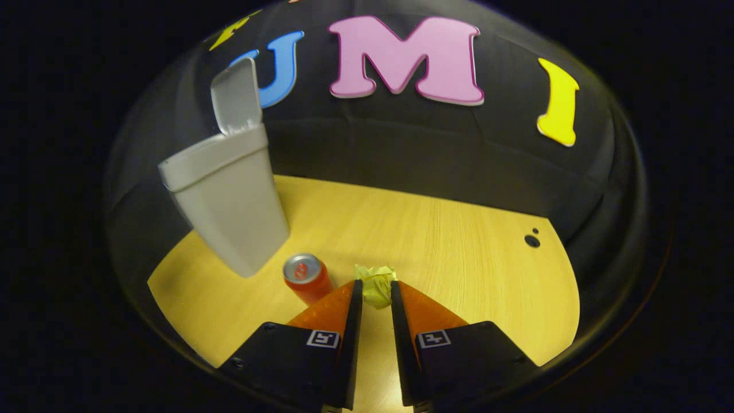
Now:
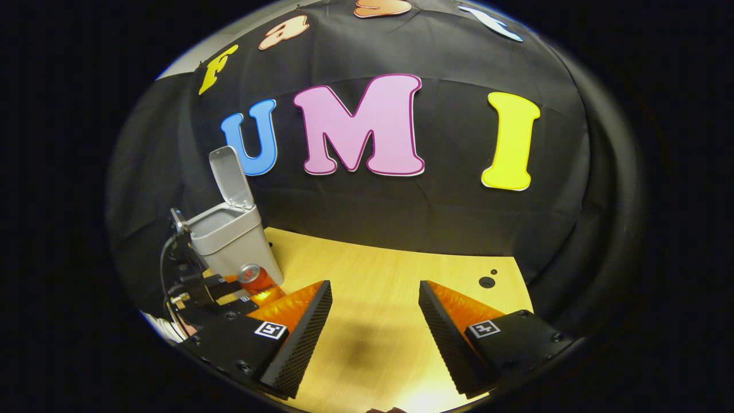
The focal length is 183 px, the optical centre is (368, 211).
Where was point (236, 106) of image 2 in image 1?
[252, 44]
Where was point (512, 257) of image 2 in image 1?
[547, 219]
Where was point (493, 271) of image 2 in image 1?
[534, 230]
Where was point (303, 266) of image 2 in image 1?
[314, 215]
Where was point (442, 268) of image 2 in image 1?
[485, 221]
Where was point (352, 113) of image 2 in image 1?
[403, 39]
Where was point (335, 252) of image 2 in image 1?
[357, 199]
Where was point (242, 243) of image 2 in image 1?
[234, 173]
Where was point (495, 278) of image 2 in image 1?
[538, 238]
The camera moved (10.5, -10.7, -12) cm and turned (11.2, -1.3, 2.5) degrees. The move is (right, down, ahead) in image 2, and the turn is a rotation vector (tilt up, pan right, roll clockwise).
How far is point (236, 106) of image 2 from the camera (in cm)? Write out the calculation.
Same point in image 1: (252, 44)
Lens distortion: too large to triangulate
Depth ~ 44.7 cm
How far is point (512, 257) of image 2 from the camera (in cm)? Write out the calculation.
Same point in image 1: (547, 219)
Lens distortion: too large to triangulate
Depth ~ 51.8 cm
